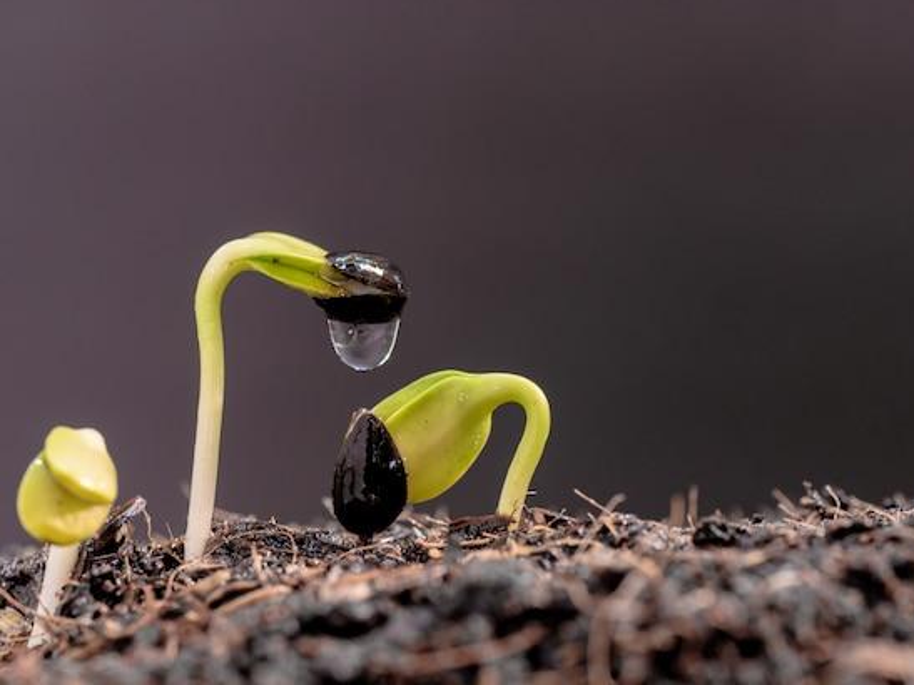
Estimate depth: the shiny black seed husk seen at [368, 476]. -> 14.5 centimeters
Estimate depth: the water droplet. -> 14.7 centimeters
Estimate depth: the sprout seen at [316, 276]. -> 14.5 centimeters
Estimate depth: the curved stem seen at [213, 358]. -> 14.6 centimeters
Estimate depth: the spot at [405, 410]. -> 14.7 centimeters
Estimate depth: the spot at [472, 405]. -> 14.9 centimeters
